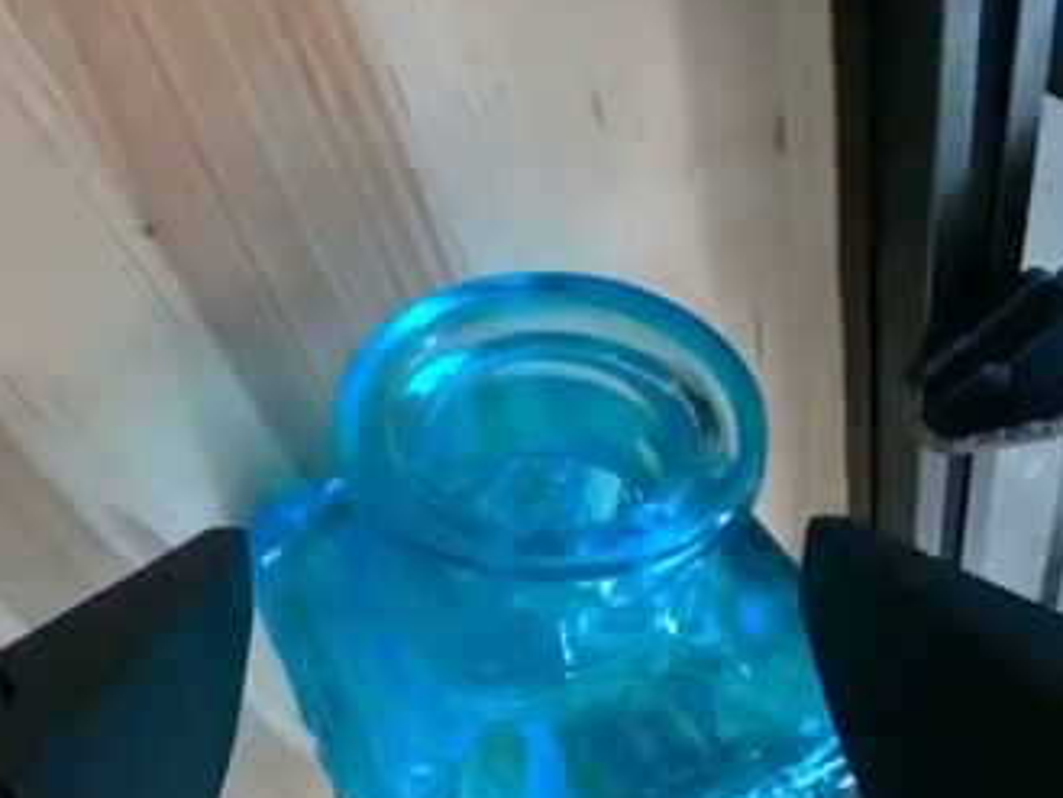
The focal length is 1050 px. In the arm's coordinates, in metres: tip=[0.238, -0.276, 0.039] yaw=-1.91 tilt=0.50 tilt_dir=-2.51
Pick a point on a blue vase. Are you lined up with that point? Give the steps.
Blue vase: at (528, 579)
Spot straight below the gripper: (452, 455)
Gap right in the picture: about 0.004 m
Gap up in the picture: about -0.010 m
Picture right, in the arm's axes = (cos(yaw), sin(yaw)) = (cos(-1.91), sin(-1.91)) = (-0.333, -0.943)
Picture up, in the arm's axes = (-sin(yaw), cos(yaw)) = (0.943, -0.333)
Move = gap right * picture right + gap up * picture up = 0.004 * (-0.333, -0.943) + (-0.010) * (0.943, -0.333) = (-0.011, 0.000) m
New position = tip + move = (0.238, -0.276) + (-0.011, 0.000) = (0.227, -0.276) m
Distance to move = sqrt((-0.011)^2 + 0.000^2) = 0.011 m
Lined up (within 0.02 m)? 0.011 < 0.02, so yes
